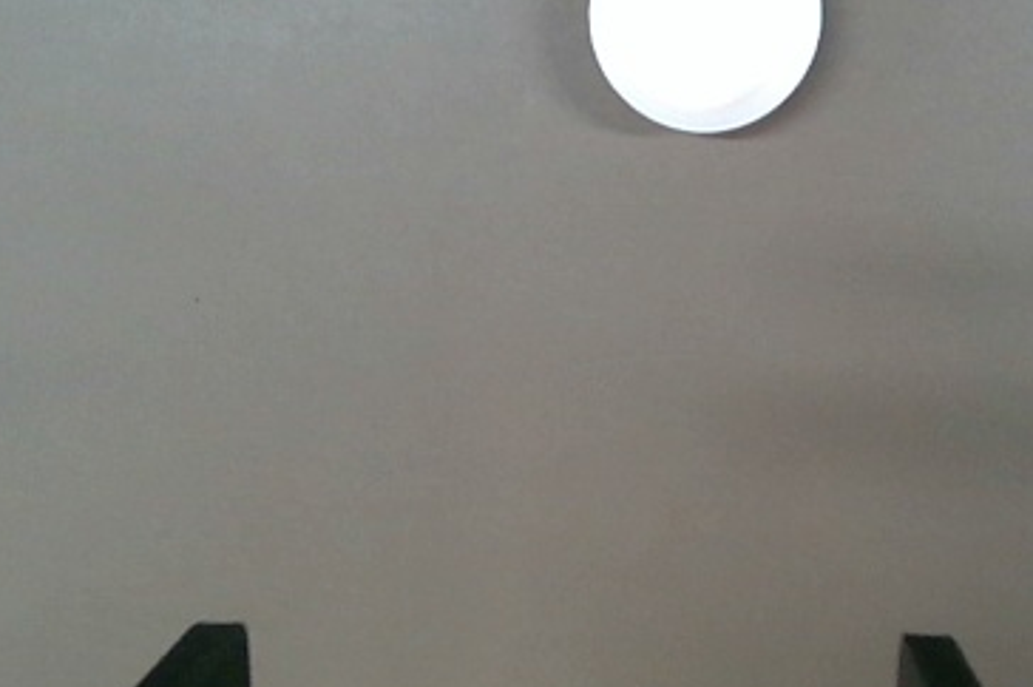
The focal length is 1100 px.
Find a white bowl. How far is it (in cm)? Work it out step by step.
Position in the image: (708, 12)
Opposite edges: (591, 14), (821, 14)
Size in the image = 821 − 591 = 230 px
Physical size ≈ 12.3 cm
Depth = focal length × physical size / size in the image = 1100 × 12.3 / 230 = 58.8 cm
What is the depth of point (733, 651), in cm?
67.2
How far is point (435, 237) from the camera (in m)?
0.633
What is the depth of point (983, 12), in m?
0.613
